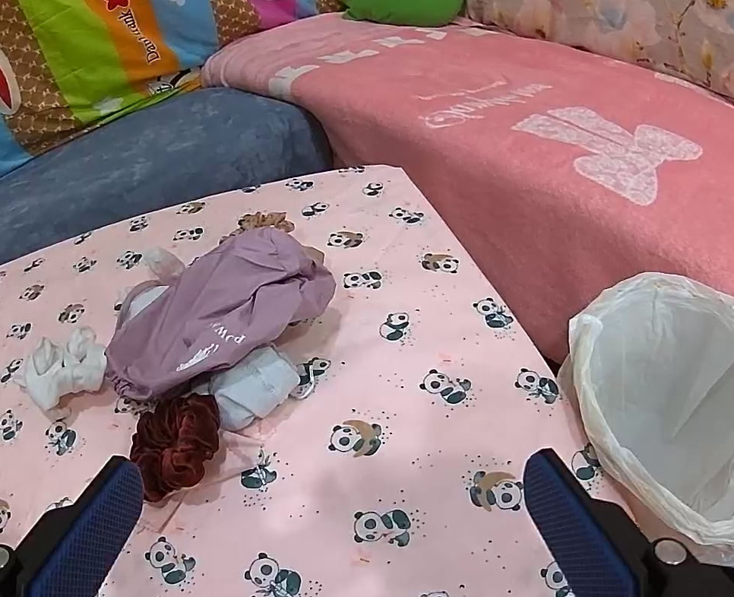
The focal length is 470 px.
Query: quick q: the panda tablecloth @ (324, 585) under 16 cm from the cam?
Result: nope
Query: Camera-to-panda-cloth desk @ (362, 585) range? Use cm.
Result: approx. 23 cm
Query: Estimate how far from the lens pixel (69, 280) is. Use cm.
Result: approx. 46 cm
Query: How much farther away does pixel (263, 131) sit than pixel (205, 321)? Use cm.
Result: approx. 45 cm
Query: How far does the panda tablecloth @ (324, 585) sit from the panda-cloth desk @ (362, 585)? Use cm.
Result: approx. 2 cm
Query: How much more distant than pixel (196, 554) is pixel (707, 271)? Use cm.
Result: approx. 12 cm
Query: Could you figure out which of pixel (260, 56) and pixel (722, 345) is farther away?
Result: pixel (260, 56)
